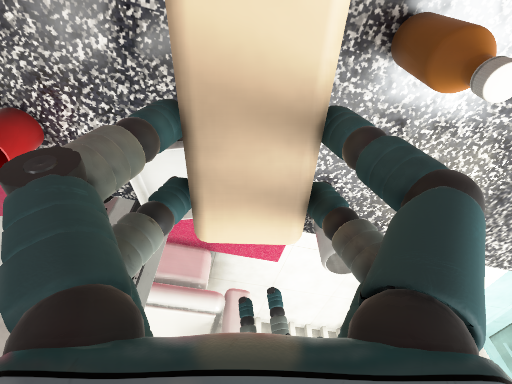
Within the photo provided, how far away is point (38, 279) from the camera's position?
0.046m

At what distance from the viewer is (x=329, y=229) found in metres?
0.119

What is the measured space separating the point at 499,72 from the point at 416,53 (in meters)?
0.087

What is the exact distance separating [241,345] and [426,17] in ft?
1.193

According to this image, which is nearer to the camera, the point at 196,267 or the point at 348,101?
the point at 348,101

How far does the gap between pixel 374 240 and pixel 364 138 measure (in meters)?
0.038

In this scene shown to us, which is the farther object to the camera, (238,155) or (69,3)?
(69,3)

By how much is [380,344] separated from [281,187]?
8.2 centimetres

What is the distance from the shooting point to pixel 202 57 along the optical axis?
88 millimetres

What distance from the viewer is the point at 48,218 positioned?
0.055 metres

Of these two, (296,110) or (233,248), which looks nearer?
(296,110)

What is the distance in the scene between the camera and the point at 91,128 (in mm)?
396

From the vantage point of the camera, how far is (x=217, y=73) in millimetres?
91

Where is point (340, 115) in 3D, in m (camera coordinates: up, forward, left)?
(0.028, 0.104, -0.030)

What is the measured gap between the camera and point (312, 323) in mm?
2354

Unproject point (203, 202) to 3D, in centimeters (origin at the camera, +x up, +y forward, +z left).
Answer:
(-0.5, 12.5, 2.3)

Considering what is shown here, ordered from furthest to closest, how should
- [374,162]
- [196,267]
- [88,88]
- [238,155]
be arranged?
1. [196,267]
2. [88,88]
3. [238,155]
4. [374,162]

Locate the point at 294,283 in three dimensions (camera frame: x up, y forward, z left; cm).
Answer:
(-63.8, 201.4, -26.8)

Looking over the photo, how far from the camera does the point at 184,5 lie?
3.15 inches

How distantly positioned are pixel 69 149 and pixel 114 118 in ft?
1.156

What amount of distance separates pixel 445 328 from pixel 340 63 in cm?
35.6

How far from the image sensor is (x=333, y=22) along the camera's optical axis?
0.083m

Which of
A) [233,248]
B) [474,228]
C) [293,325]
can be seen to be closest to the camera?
[474,228]
